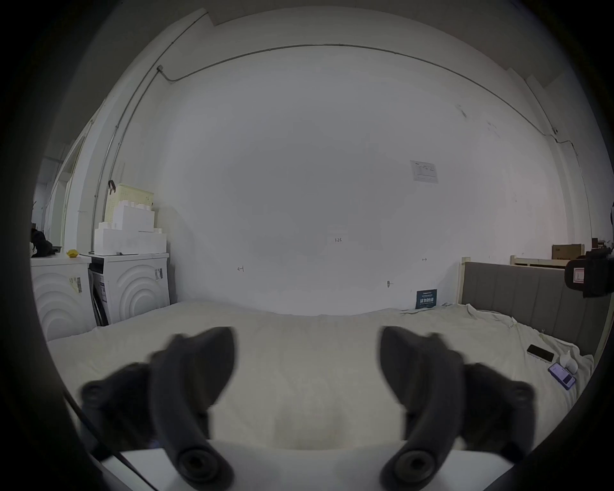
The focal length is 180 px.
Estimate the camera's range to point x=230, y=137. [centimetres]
~119 cm
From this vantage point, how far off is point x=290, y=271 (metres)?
~1.13 m
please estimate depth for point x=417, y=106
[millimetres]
~1070 mm
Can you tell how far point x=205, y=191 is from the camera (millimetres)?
~1199 mm
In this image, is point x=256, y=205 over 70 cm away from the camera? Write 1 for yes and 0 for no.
1
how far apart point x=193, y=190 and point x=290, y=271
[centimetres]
~99 cm
